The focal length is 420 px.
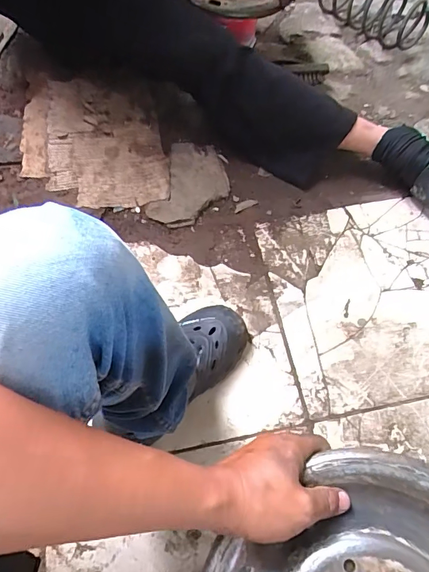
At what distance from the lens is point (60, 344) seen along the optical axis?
0.267 metres

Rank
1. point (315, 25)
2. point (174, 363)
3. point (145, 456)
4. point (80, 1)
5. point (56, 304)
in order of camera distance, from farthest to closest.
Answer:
point (315, 25) > point (80, 1) > point (174, 363) > point (145, 456) > point (56, 304)

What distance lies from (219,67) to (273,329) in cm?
48.2

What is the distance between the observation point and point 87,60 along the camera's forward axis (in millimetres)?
887

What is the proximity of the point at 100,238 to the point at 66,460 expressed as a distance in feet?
0.461

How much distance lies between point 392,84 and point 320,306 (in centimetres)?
62.4

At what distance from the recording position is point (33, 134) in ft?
3.008

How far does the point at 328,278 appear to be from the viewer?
78.6 cm

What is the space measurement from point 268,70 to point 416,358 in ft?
1.893

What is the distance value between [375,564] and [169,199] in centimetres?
67.4

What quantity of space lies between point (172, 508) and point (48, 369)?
0.406ft

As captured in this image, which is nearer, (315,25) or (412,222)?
(412,222)

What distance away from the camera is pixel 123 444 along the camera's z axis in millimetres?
295

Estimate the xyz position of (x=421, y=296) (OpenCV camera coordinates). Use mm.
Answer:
(379, 19, 758)

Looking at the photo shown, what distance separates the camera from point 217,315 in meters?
0.695

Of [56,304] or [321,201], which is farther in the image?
[321,201]

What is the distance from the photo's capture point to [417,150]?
0.768 m

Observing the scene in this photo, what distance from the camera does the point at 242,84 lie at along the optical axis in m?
0.755

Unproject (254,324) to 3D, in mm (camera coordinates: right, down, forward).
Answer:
(71, 67, 747)

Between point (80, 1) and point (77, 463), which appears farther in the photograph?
point (80, 1)

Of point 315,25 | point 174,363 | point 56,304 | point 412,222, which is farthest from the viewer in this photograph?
point 315,25

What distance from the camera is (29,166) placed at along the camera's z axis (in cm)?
87.3

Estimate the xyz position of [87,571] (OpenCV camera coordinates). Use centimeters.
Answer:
(-16.9, 38.1, 58.5)
